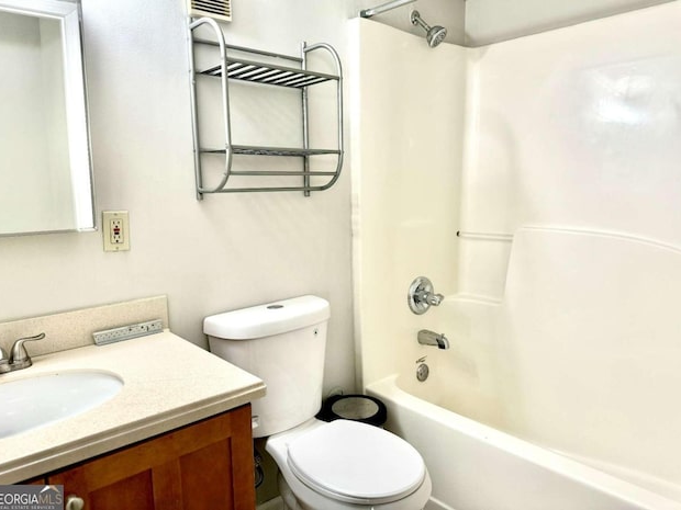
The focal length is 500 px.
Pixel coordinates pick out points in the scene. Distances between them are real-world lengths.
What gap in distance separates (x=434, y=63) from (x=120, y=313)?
161 centimetres

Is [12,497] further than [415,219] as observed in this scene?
No

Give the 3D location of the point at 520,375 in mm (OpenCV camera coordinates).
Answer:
(768, 517, 2129)

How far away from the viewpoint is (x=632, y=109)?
6.13 ft

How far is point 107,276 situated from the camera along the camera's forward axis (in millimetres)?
1388

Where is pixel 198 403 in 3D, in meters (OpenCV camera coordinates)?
(-0.30, 0.31, 1.05)

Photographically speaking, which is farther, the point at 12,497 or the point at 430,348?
the point at 430,348

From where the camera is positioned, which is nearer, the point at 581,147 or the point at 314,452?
the point at 314,452

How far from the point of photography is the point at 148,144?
1424 mm

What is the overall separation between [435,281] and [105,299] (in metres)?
1.43

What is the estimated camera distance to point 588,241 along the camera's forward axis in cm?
197

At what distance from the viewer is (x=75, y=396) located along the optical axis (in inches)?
47.4

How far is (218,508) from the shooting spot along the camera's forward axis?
3.71 feet

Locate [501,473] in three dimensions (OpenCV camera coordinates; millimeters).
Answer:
(510, 693, 1577)

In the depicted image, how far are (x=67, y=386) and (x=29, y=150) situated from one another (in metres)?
0.59

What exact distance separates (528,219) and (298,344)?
3.98ft

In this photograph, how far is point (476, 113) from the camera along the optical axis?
2.34m

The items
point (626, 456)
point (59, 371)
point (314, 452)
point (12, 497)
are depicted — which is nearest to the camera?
point (12, 497)

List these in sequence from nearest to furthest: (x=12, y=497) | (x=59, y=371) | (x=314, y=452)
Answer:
(x=12, y=497)
(x=59, y=371)
(x=314, y=452)

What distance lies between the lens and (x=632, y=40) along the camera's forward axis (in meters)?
1.85

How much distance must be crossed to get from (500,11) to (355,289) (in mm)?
1419

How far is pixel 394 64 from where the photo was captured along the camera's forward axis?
6.49 ft

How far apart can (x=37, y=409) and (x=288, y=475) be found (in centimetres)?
68
